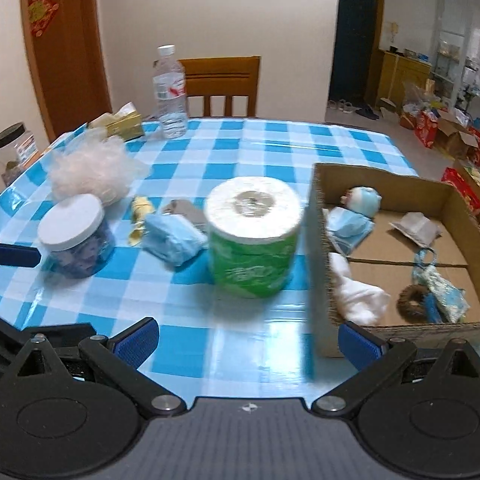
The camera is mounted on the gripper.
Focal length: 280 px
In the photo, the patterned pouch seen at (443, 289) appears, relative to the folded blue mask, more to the right.
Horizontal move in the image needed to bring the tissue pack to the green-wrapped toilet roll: right.
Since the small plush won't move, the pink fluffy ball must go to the right in the image to meet it.
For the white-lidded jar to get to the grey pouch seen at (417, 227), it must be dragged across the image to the right.
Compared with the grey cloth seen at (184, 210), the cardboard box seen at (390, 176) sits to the right in the photo.
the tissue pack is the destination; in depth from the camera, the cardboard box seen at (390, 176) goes farther
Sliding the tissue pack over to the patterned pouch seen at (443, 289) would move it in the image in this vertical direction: down.
